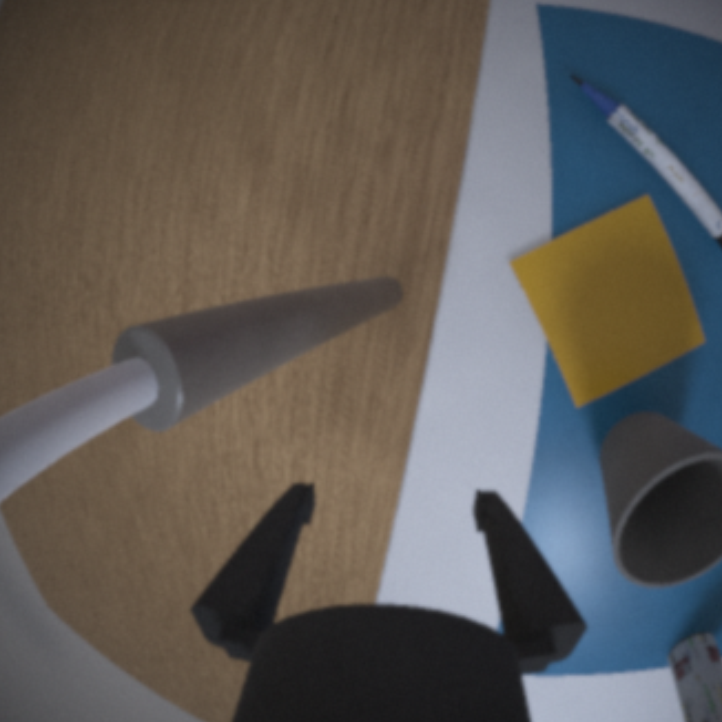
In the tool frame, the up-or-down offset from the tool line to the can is 222mm down.
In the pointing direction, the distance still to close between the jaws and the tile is 70mm.
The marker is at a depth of 160mm.
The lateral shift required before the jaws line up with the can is 265mm to the right.
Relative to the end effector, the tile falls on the right.
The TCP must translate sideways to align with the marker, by 148mm to the right.
